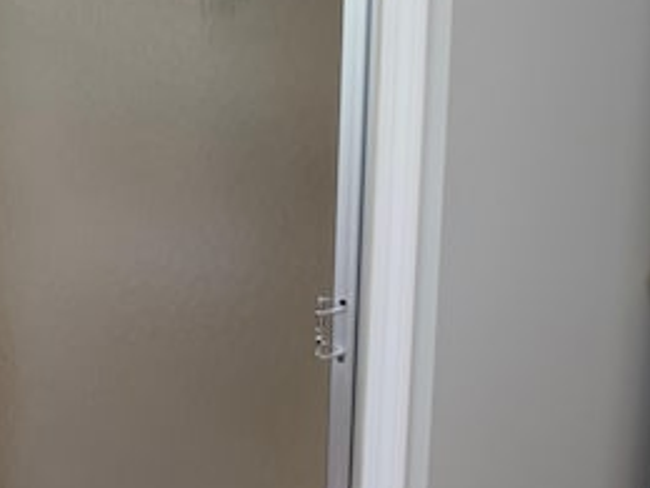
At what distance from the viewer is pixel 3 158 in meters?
1.71

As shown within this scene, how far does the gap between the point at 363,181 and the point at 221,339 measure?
13.2 inches

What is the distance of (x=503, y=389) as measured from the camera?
6.24ft

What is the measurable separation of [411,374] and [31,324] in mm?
578

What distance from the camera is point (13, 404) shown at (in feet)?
5.87

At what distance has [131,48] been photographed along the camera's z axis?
171 cm

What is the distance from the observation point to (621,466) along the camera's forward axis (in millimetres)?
2208

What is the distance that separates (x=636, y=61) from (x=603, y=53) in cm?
10

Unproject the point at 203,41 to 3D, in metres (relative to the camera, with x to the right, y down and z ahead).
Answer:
(-0.18, -0.30, 1.73)

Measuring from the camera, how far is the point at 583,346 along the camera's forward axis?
2040mm

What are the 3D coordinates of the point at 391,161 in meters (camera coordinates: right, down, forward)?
(0.09, -0.12, 1.67)

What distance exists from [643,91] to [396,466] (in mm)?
789

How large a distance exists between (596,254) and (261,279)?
1.96 feet

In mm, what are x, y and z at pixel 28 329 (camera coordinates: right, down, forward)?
(-449, 129, 1770)

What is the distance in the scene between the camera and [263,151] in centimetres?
177

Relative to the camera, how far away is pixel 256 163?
178 centimetres

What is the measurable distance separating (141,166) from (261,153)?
18 cm

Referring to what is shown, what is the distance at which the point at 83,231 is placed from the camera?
175 centimetres
